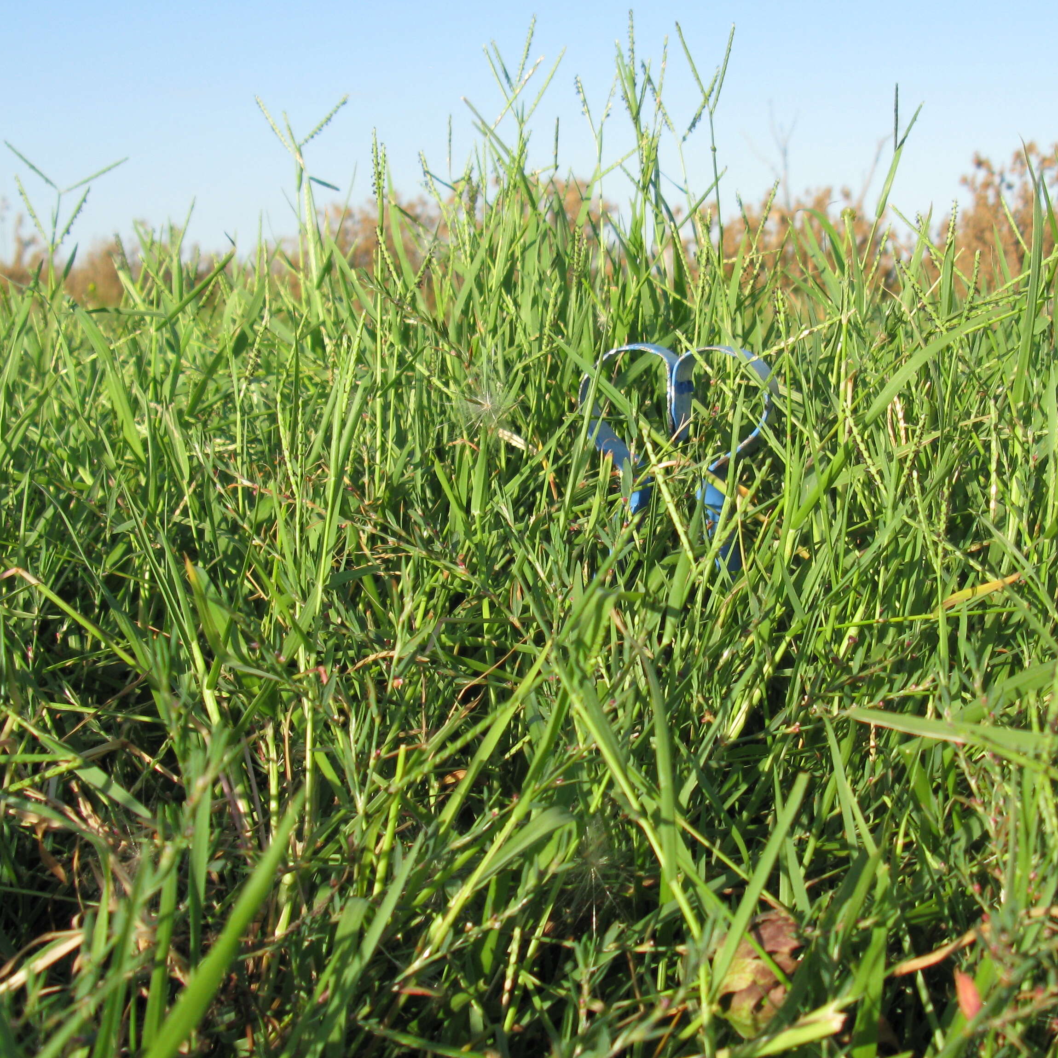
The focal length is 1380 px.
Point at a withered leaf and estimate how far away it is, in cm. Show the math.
Position in the image: (759, 974)
Edges: (739, 1032), (783, 911)
Apparent size = √((783 − 739)² + (1032 − 911)²) = 129 px
Actual size ≈ 3.8 cm
Depth = focal length × actual size / apparent size = 1380 × 3.8 / 129 = 40.7 cm
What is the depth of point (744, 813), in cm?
46.2
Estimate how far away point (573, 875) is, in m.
0.431
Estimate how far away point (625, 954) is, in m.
0.440
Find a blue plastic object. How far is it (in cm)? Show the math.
Position in the image: (682, 430)
Edges: (661, 344), (726, 567)
Apparent size = √((726 − 661)² + (567 − 344)²) = 232 px
Actual size ≈ 9.4 cm
Depth = focal length × actual size / apparent size = 1380 × 9.4 / 232 = 55.9 cm
